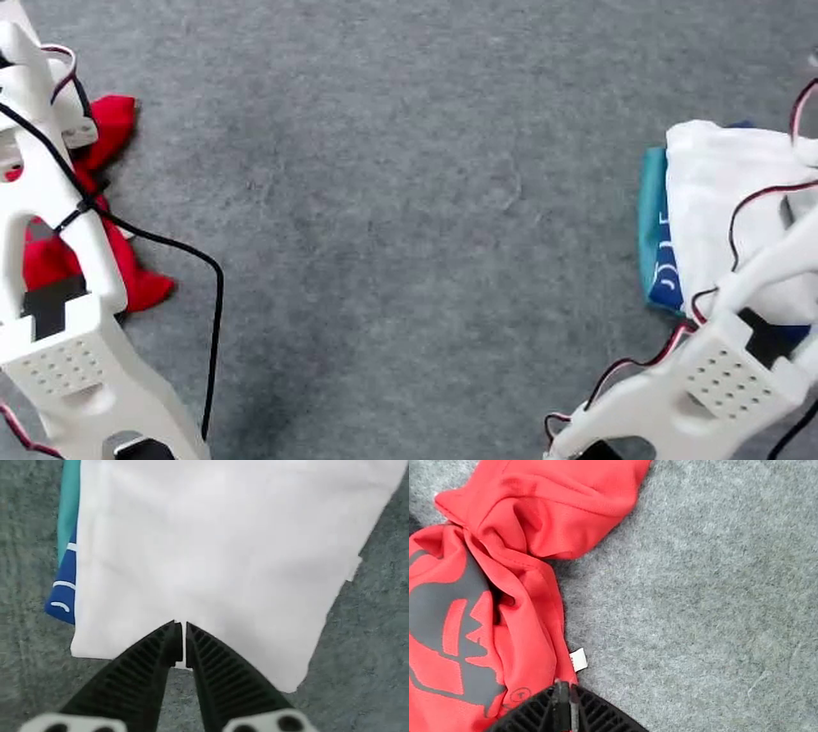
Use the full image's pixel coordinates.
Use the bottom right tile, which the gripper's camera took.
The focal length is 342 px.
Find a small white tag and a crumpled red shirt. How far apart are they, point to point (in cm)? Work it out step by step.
Small white tag: pixel (577, 659), depth ≈ 22.5 cm
Crumpled red shirt: pixel (494, 610), depth ≈ 17.7 cm
Offset across the image ≈ 5.1 cm
Depth offset = 22.5 - 17.7 = 4.8 cm
Straight-line distance = √(offset across the image² + depth offset²) = √(5.1² + 4.8²) = 7.0 cm
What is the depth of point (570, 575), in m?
0.219
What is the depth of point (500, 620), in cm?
18.0
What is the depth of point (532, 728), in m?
0.106
